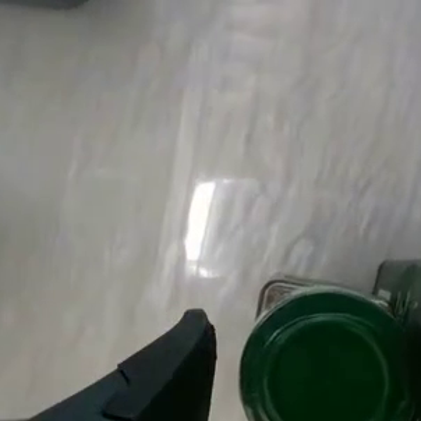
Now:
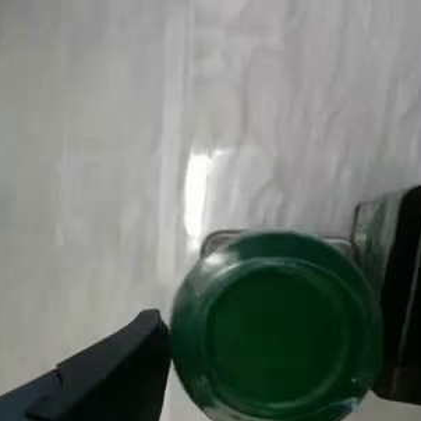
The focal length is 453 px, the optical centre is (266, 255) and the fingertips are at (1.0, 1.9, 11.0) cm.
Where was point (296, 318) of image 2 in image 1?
[348, 367]
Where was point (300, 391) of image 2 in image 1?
out of view
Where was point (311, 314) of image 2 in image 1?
[361, 365]
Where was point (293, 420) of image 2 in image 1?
out of view
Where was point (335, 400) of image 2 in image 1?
out of view
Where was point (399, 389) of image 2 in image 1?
out of view
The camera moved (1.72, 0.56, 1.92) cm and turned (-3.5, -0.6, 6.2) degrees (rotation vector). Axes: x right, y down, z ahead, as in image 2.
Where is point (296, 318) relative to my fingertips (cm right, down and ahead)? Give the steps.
In image 1: (348, 367)
Lens distortion: small
Without the rotation = (348, 367) rotated by (3.5, 0.6, -6.2) degrees = (362, 329)
Parallax in x = 362 - 296 = 66 px
Pixels from centre = 362 - 266 = 96 px
Depth = (focal length * move right - pixels from centre * move ahead) / parallax = (453 * 1.72 - 96 * 1.92) / 66 = (779.16 - 184.32) / 66 = 594.84 / 66 = 9.0 cm
Right of the camera = (x - centre x) * depth / focal length = (296 - 266) * 9.0 / 453 = 0.6 cm
Down from the camera = (y - centre y) * depth / focal length = (318 - 255) * 9.0 / 453 = 1.3 cm
Offset = (right, down, depth) - fingertips = (0.6, 1.3, 9.0) - (1.0, 1.9, 11.0) = (-0.4, -0.6, -2.0) cm
Between the fingers? maybe
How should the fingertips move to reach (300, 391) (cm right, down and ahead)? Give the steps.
In image 1: out of view, so can't triangulate
Depth by eye ~ 9.3 cm
Right of the camera = (x - centre x) * depth / focal length = (300 - 266) * 9.3 / 453 = 0.7 cm
Down from the camera = (y - centre y) * depth / focal length = (391 - 255) * 9.3 / 453 = 2.8 cm
Offset = (right, down, depth) - fingertips = (0.7, 2.8, 9.3) - (1.0, 1.9, 11.0) = (-0.3, 0.9, -1.7) cm
Between the fingers? yes
